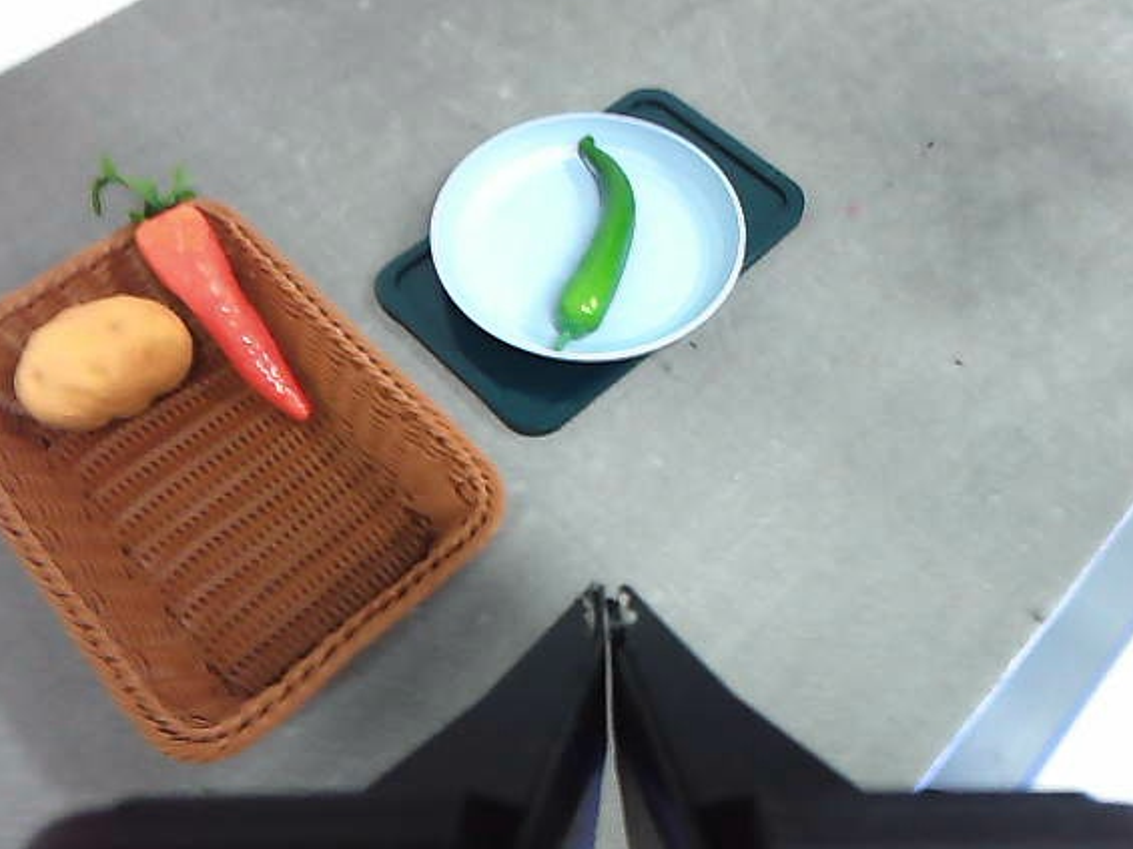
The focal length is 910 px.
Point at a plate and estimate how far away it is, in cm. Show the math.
Location: (516, 211)
Edge pixels: (430, 236), (744, 236)
Apparent size = 744 - 430 = 314 px
Real size: about 20.6 cm
Distance from the camera = focal length * real size / apparent size = 910 * 20.6 / 314 = 59.7 cm
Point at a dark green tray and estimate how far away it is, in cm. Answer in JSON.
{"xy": [534, 392], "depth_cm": 55.3}
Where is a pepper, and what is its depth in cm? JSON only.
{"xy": [596, 279], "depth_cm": 57.1}
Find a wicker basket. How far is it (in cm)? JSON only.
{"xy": [221, 550], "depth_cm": 49.2}
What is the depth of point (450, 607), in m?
0.49
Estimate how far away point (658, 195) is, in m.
0.63
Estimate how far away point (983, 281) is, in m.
0.60
